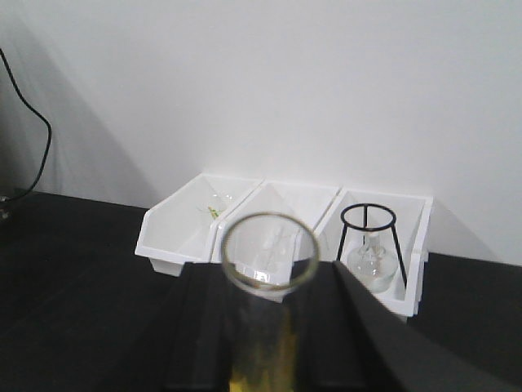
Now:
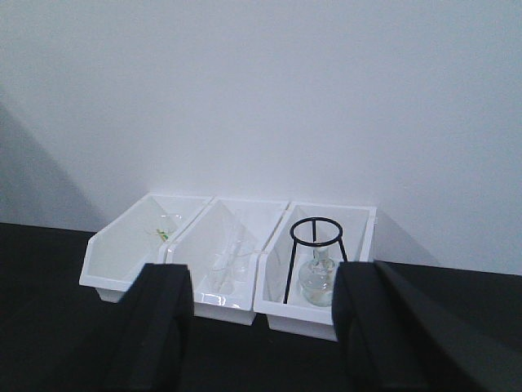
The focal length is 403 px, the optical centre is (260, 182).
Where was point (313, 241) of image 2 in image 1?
[364, 226]
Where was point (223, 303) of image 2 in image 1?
[269, 281]
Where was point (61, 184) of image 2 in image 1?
[121, 161]
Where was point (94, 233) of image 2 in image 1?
[149, 208]
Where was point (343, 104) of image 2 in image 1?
[404, 87]
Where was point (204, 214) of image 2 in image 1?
[254, 195]
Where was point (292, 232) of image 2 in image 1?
[342, 216]
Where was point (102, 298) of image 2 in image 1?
[155, 269]
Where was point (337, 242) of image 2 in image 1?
[390, 229]
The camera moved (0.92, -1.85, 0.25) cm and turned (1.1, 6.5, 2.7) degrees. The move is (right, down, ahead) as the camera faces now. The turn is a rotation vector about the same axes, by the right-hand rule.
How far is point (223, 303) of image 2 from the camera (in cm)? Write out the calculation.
In image 1: (269, 281)
Lens distortion: small
Without the rotation = (269, 281) rotated by (-1.1, -6.5, -2.7) degrees = (228, 290)
Parallax in y = 290 − 303 = -13 px
Pixels from centre = 290 − 182 = 108 px
Depth = (focal length × move down − pixels from centre × move ahead) / parallax = (403 × (-1.85) − 108 × 0.25) / (-13) = (-745.55 − 27) / (-13) = -772.55 / (-13) = 59.4 cm
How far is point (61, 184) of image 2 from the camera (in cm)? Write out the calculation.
In image 1: (121, 161)
Lens distortion: small
Without the rotation = (121, 161) rotated by (-1.1, -6.5, -2.7) degrees = (67, 176)
Parallax in y = 176 − 184 = -8 px, too small to triangulate
Estimated depth ≈ 93.5 cm
